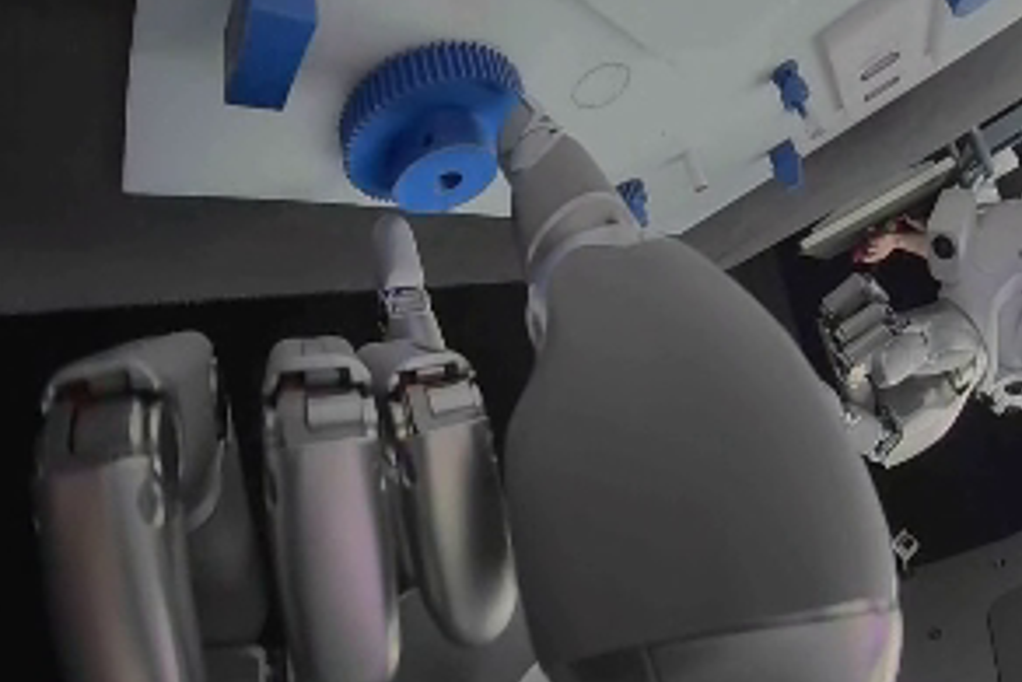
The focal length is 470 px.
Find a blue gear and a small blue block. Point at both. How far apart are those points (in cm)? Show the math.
Blue gear: pixel (428, 124), depth ≈ 12.8 cm
Small blue block: pixel (274, 1), depth ≈ 6.6 cm
Gap across the image ≈ 1.4 cm
Depth gap = 12.8 - 6.6 = 6.2 cm
Total distance = √(gap across the image² + depth gap²) = √(1.4² + 6.2²) = 6.4 cm
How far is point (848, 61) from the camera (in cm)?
18.5
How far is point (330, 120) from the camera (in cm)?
13.1
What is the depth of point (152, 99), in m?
0.094
